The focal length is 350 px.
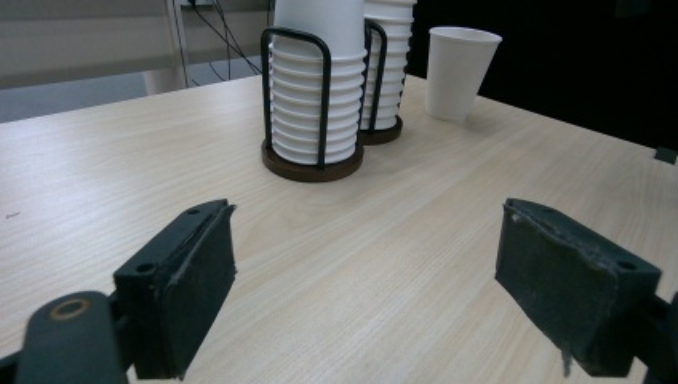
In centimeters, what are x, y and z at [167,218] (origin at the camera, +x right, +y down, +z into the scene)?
(-12.7, 2.0, 25.4)

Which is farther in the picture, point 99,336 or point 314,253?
point 314,253

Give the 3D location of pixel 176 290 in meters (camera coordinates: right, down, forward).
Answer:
(-0.031, 0.019, 0.066)

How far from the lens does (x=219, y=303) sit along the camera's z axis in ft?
0.28

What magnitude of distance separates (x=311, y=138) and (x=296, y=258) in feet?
0.34

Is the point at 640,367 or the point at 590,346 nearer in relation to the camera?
the point at 590,346

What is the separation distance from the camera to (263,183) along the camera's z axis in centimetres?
29.5

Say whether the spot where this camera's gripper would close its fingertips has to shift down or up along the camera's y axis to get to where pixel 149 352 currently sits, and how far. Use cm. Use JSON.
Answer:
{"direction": "down", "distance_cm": 2.3}

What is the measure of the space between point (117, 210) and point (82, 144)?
121 mm

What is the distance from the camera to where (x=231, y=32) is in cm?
106.3

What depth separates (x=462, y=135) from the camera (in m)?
0.39

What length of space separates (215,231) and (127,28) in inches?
41.03

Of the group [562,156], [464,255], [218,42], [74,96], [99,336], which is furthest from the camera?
[218,42]

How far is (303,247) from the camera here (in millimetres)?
238

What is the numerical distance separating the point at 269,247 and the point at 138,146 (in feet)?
0.63

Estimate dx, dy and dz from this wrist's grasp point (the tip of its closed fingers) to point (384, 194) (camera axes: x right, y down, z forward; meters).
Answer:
(0.028, -0.005, 0.178)

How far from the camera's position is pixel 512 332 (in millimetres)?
194

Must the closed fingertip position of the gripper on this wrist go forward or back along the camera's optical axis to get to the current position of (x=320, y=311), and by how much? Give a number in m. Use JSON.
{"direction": "forward", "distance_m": 0.085}

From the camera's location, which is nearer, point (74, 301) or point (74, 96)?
point (74, 301)

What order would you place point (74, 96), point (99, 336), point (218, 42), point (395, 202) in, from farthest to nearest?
point (218, 42) > point (74, 96) > point (395, 202) > point (99, 336)

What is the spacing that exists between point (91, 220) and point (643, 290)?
0.977 feet

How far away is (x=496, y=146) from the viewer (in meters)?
0.38

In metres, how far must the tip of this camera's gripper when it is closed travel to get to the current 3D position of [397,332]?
0.11

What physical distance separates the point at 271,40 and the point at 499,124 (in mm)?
295

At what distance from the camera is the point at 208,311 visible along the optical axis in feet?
0.26

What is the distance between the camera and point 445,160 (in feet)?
1.13

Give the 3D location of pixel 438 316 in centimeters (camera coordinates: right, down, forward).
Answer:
(5.7, 7.2, 20.0)
